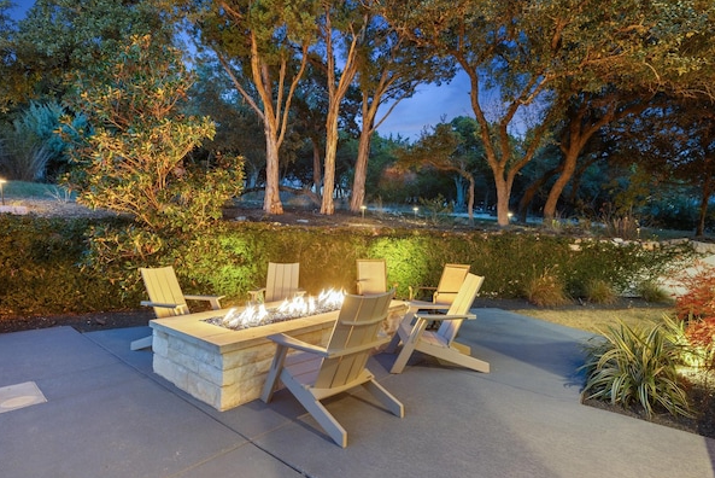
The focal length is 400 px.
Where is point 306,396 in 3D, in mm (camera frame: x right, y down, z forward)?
(-360, 1123, 2808)

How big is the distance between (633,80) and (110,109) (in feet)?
35.0

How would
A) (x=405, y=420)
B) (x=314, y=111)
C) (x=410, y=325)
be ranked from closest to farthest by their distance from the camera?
1. (x=405, y=420)
2. (x=410, y=325)
3. (x=314, y=111)

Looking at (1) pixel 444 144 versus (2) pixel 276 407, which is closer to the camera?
(2) pixel 276 407

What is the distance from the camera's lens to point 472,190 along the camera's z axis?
1521 cm

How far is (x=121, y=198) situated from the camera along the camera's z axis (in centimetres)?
495

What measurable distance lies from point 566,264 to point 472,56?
20.9ft

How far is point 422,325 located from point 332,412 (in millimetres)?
1279

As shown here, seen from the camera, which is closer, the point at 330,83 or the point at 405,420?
the point at 405,420

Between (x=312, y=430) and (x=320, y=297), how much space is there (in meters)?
2.26

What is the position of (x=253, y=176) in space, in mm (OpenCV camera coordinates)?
(-6335, -3786, 24353)

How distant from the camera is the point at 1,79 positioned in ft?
26.3

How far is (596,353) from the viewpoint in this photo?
4225 mm

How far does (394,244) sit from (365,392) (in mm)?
3846

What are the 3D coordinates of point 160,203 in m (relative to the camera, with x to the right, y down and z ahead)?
(-2.61, -0.47, 5.29)

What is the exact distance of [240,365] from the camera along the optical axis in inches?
123

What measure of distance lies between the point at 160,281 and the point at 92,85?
123 inches

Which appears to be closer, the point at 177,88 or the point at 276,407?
the point at 276,407

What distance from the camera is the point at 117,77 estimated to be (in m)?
5.43

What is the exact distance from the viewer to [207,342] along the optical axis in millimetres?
3025

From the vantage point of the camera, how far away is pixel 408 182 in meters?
27.2

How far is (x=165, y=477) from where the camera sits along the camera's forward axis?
2232 mm

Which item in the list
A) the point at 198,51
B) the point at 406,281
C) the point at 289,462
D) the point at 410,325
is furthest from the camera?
the point at 198,51
